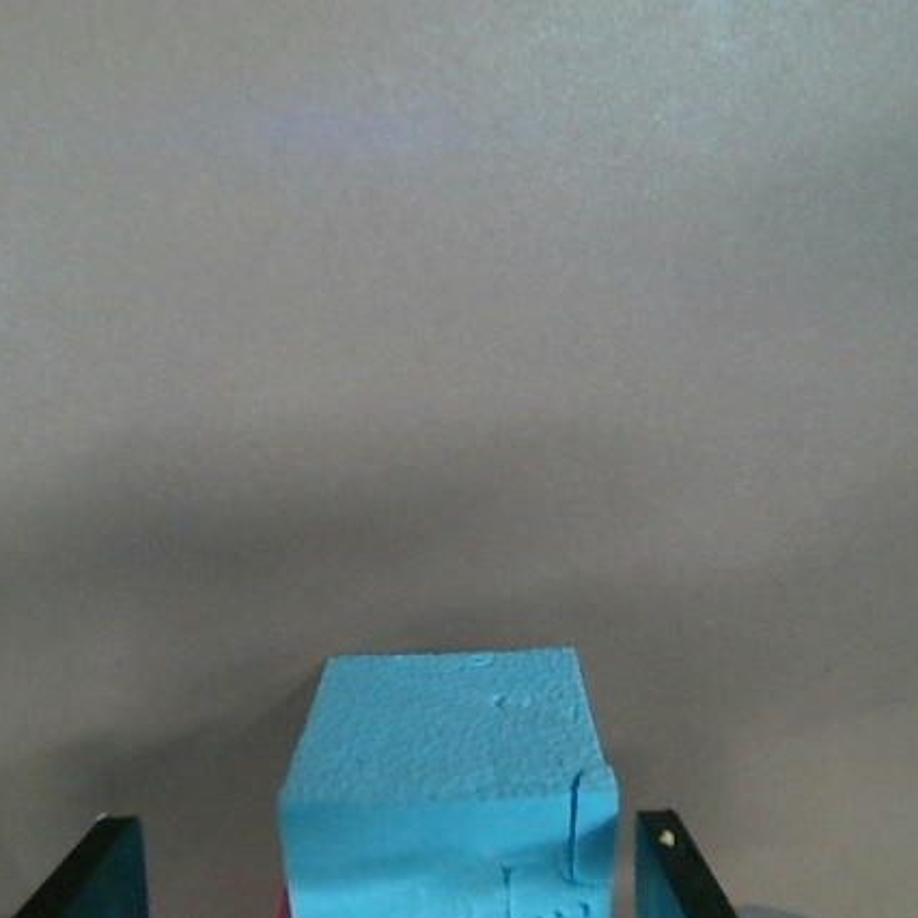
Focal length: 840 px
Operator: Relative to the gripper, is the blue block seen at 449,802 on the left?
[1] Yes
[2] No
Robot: [2]
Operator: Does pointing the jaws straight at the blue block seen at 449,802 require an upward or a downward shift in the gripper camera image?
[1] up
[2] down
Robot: [1]
